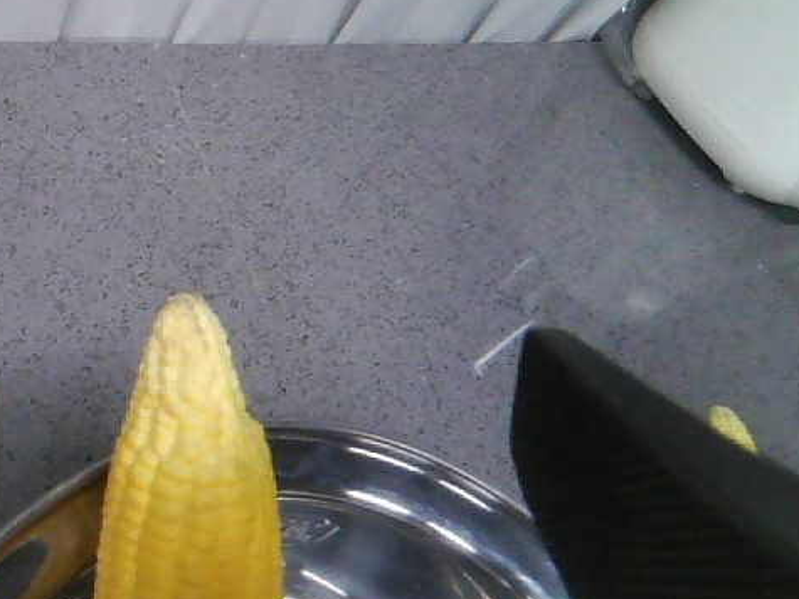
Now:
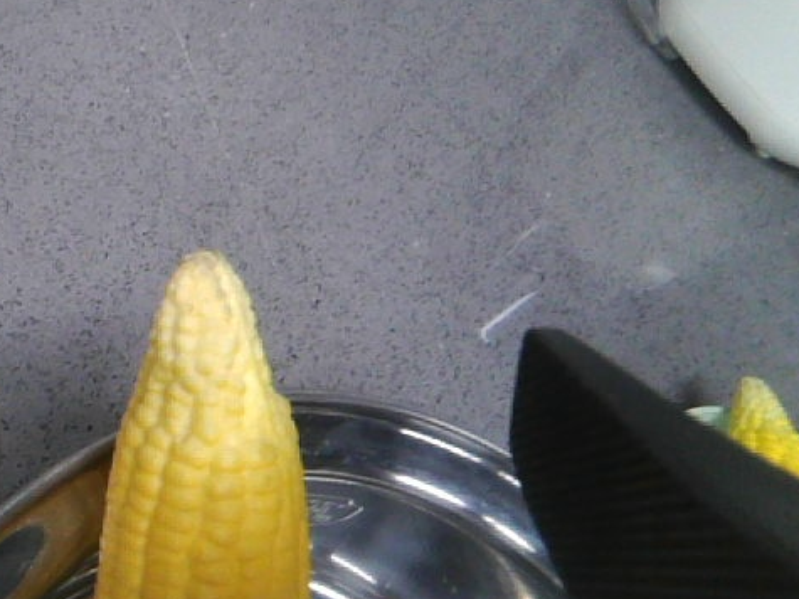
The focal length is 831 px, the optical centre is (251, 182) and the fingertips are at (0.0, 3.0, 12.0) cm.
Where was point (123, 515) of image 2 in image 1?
[117, 527]
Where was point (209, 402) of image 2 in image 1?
[190, 426]
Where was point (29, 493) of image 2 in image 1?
[32, 511]
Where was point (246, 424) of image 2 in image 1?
[223, 445]
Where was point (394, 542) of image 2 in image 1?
[365, 558]
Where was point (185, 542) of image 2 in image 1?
[171, 549]
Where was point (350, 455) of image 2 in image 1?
[324, 477]
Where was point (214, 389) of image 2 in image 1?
[195, 414]
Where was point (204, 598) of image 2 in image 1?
[187, 598]
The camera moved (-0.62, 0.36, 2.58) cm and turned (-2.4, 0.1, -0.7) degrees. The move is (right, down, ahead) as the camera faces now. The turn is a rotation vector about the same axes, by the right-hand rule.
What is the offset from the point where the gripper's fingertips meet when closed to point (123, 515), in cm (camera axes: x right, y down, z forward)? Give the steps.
Same point in image 1: (117, 527)
Lens distortion: small
Without the rotation = (117, 527) rotated by (2.4, -0.1, 0.7) degrees = (114, 485)
Shift in y = 485 - 515 = -30 px
Pixels from centre = 485 - 182 = 303 px
Depth = (focal length · move down - pixels from centre · move ahead) / shift = (831 · 0.36 - 303 · 2.58) / (-30) = (299.16 - 781.74) / (-30) = -482.58 / (-30) = 16.1 cm
Right of the camera = (x - centre x) · depth / focal length = (123 - 251) · 16.1 / 831 = -2.5 cm
Down from the camera = (y - centre y) · depth / focal length = (515 - 182) · 16.1 / 831 = 6.5 cm
From the fingertips = (right, down, depth) - fingertips = (-2.5, 6.5, 16.1) - (0.0, 3.0, 12.0) = (-2.5, 3.5, 4.1) cm
Between the fingers? no
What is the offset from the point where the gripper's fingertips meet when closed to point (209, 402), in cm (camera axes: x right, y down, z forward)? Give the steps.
Same point in image 1: (190, 426)
Lens distortion: small
Without the rotation = (190, 426) rotated by (2.4, -0.1, 0.7) degrees = (187, 388)
Shift in x = 187 - 209 = -22 px
Pixels from centre = 187 - 251 = -64 px
Depth = (focal length · move right - pixels from centre · move ahead) / shift = (831 · (-0.62) - (-64) · 2.58) / (-22) = (-515.22 - (-165.12)) / (-22) = -350.1 / (-22) = 15.9 cm
Right of the camera = (x - centre x) · depth / focal length = (209 - 251) · 15.9 / 831 = -0.8 cm
Down from the camera = (y - centre y) · depth / focal length = (402 - 182) · 15.9 / 831 = 4.2 cm
From the fingertips = (right, down, depth) - fingertips = (-0.8, 4.2, 15.9) - (0.0, 3.0, 12.0) = (-0.8, 1.2, 3.9) cm
Between the fingers? no
